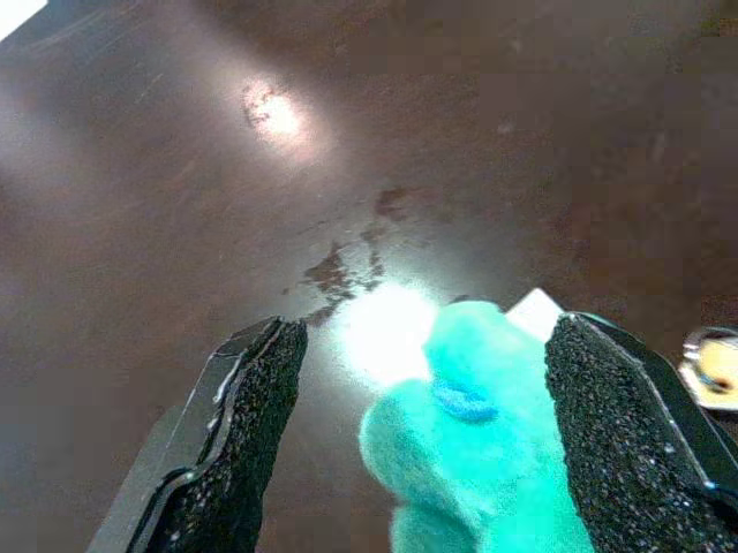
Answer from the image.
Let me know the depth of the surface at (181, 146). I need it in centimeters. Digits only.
27.0
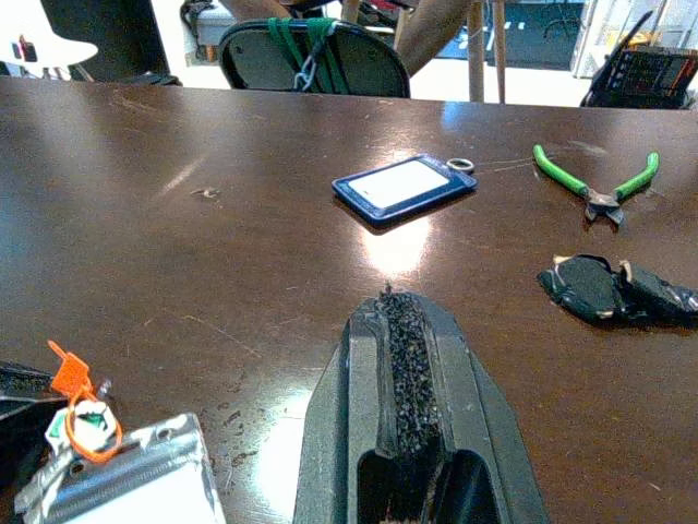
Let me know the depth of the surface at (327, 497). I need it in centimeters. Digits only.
6.6
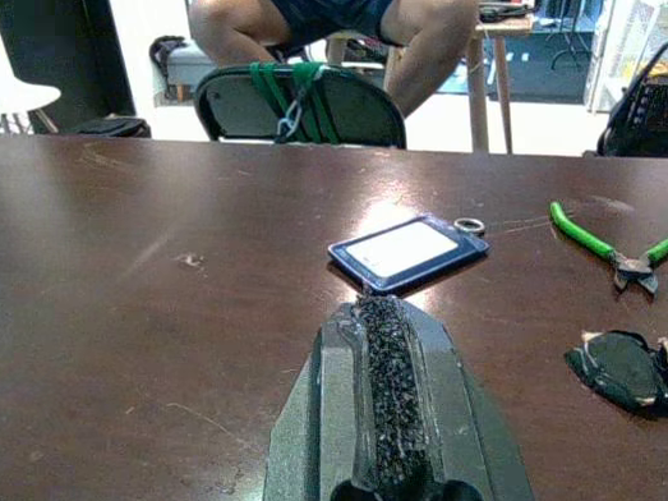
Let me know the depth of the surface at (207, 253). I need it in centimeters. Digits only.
40.0
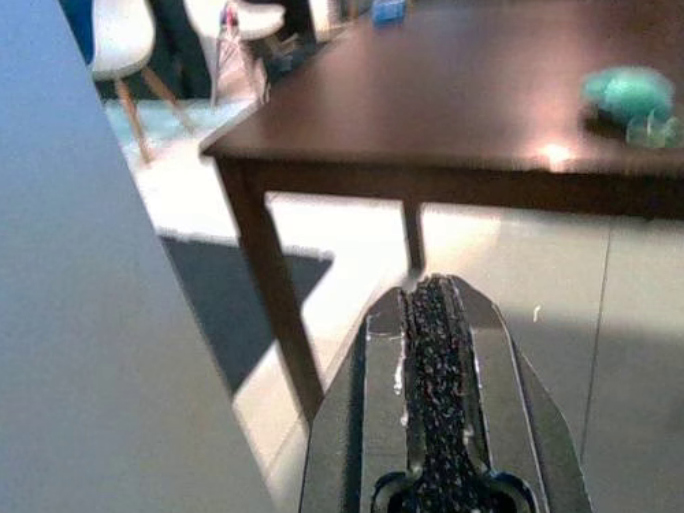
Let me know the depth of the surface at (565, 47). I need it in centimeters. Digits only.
84.5
